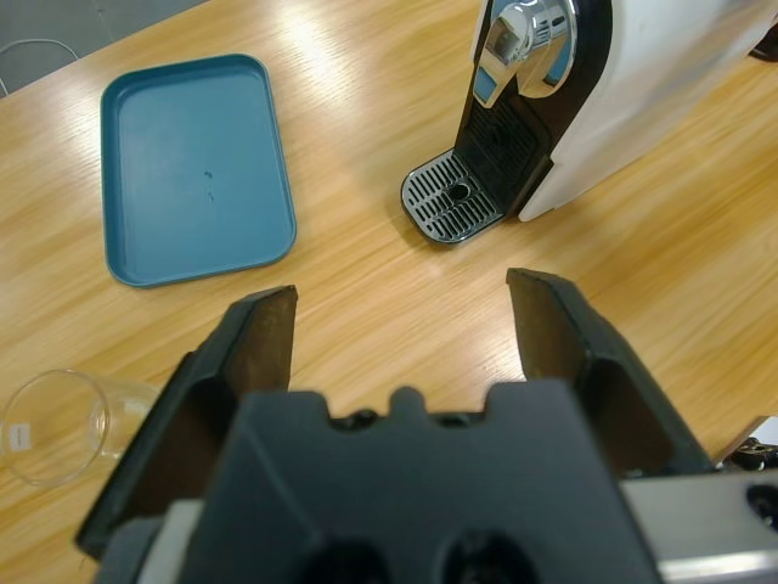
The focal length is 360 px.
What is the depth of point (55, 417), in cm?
29.6
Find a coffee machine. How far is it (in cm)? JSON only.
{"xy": [581, 84], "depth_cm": 19.3}
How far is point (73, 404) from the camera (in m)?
0.299
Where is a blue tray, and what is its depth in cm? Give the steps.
Pixel: (198, 200)
Edge pixels: (103, 186), (281, 153)
Size in the image = sqrt((281 - 103)**2 + (186 - 153)**2) = 181 px
Real size ~ 16.8 cm
Depth = focal length * real size / size in the image = 360 * 16.8 / 181 = 33.4 cm
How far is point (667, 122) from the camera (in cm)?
30.5
